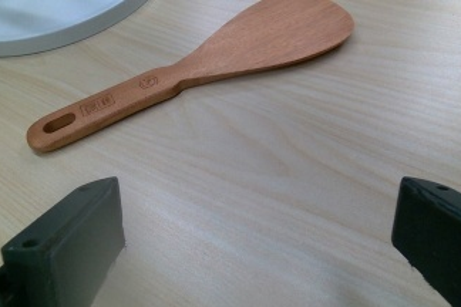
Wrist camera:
Prompt: If the gripper is at the image centre, which way, left or right, must it move in the image to reach the handle? Return JSON.
Response: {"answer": "left"}

Prompt: To spot the handle near the end of an edge-to-edge sweep of the photo, should the sweep begin at the left or right edge? Return JSON.
Response: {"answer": "right"}

